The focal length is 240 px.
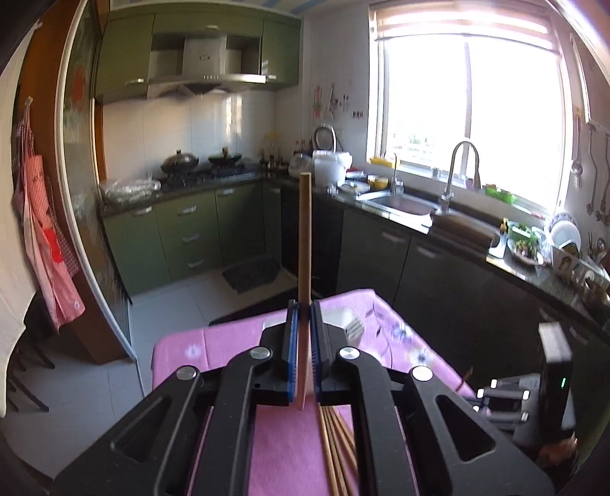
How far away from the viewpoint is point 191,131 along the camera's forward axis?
1.741 m

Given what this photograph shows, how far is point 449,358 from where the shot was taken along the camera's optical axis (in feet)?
2.846

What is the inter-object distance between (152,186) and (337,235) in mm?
1356

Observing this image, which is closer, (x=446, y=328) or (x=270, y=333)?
(x=270, y=333)

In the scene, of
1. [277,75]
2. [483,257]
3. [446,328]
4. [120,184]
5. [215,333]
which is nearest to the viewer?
[215,333]

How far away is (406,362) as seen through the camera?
42.7 cm

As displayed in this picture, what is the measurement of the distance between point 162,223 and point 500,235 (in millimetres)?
2053

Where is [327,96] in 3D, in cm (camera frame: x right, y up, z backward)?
(21.7, 130.7, -167.6)

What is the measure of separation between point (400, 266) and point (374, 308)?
50.0cm

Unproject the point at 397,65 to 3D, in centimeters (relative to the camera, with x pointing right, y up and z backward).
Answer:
(70.6, 136.5, -122.1)

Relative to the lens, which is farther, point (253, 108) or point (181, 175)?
point (253, 108)

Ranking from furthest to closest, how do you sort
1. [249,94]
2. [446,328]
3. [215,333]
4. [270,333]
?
[249,94]
[446,328]
[215,333]
[270,333]

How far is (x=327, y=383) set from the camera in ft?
0.228

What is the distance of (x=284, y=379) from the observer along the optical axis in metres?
0.070

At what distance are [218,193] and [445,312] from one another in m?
1.630

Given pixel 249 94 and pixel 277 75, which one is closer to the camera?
pixel 277 75

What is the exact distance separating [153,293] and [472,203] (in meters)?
2.357

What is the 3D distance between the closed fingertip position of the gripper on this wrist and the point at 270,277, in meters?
1.819

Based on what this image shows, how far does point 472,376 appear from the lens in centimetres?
75.8

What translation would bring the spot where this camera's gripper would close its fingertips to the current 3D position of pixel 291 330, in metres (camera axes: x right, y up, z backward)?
(-0.004, 0.001, 0.035)

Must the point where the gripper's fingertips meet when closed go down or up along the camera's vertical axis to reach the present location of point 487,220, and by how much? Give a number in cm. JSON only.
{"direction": "up", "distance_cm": 20.3}

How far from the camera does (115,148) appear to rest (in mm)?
1360

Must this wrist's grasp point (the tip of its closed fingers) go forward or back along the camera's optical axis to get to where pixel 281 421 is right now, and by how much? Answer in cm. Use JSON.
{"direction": "forward", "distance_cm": 19.3}

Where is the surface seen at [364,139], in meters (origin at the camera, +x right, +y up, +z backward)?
(0.467, 0.833, -1.582)

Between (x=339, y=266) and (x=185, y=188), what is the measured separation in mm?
1194

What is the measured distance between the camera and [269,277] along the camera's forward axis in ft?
6.299

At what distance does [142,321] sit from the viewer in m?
1.373
